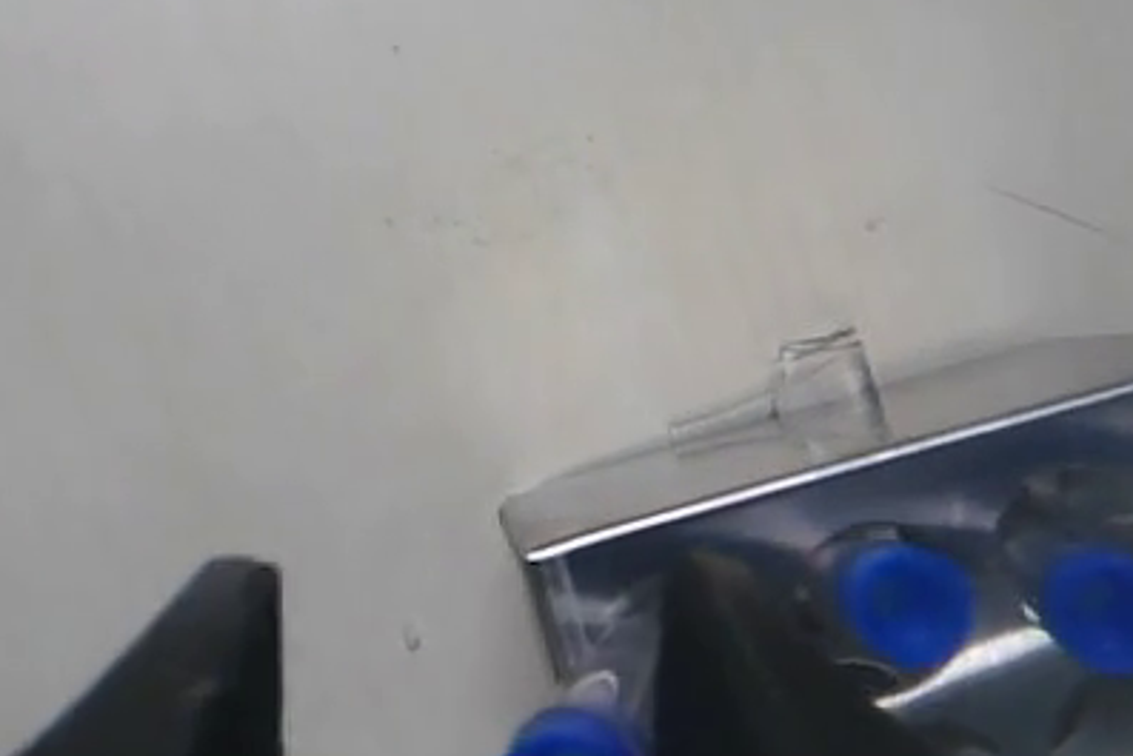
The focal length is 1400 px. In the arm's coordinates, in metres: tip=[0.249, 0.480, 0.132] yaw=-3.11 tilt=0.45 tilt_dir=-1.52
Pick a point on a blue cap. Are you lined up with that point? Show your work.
Blue cap: pixel (1103, 606)
Going straight down, the gripper lands at: (468, 525)
Gap right in the image: about 0.066 m
Gap up in the image: about 0.003 m
Image right, in the arm's axes = (cos(yaw), sin(yaw)) = (cos(-3.11), sin(-3.11)) = (-1.000, -0.032)
Image up, in the arm's axes = (-sin(yaw), cos(yaw)) = (0.032, -1.000)
Move = gap right * image right + gap up * image up = 0.066 * (-1.000, -0.032) + 0.003 * (0.032, -1.000) = (-0.066, -0.005) m
New position = tip + move = (0.249, 0.480) + (-0.066, -0.005) = (0.183, 0.475) m
Length of the move = sqrt((-0.066)^2 + (-0.005)^2) = 0.066 m
Lined up (within 0.02 m)? 0.066 >= 0.02, so no
